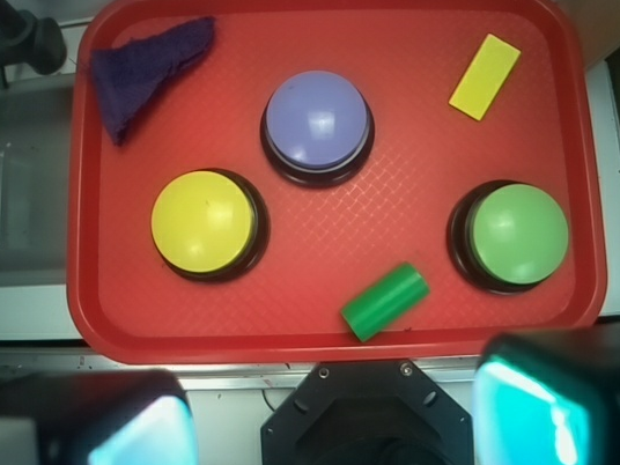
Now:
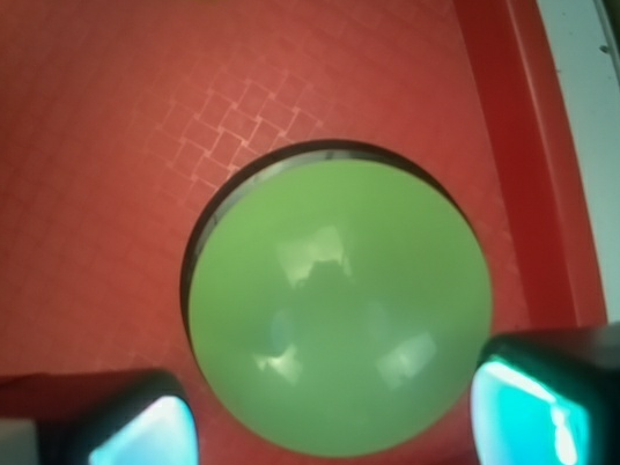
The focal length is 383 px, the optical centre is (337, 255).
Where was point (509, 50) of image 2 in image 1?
[582, 167]
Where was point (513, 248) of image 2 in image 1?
[572, 242]
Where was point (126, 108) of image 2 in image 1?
[439, 155]
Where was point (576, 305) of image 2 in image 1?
[595, 262]
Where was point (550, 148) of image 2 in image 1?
[592, 203]
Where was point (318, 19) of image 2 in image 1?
[513, 141]
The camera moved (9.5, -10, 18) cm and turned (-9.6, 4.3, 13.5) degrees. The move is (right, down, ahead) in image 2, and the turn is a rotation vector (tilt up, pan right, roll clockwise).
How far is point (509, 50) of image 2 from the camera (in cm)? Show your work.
Match in image 1: (582, 167)
Lens distortion: too large to triangulate
Depth ≈ 10.2 cm
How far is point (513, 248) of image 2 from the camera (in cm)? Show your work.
Match in image 1: (572, 242)
Lens distortion: too large to triangulate
Depth ≈ 12.3 cm
